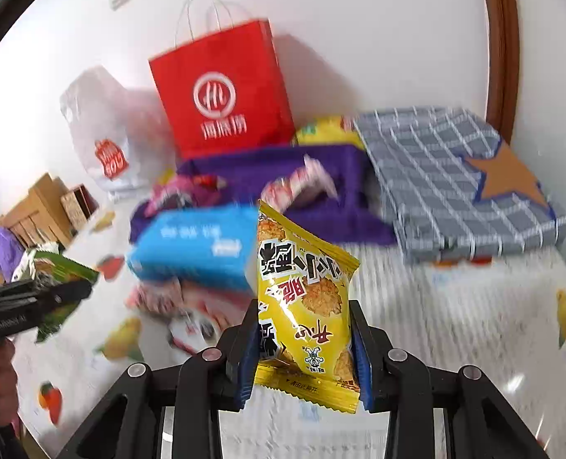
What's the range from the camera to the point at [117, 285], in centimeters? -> 30.0 cm
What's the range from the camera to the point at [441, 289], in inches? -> 7.9 in
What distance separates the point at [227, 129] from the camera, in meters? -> 0.439 m
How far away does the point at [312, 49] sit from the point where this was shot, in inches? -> 16.0 in
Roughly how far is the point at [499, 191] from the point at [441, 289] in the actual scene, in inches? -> 7.2 in
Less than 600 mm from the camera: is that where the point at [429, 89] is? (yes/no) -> yes
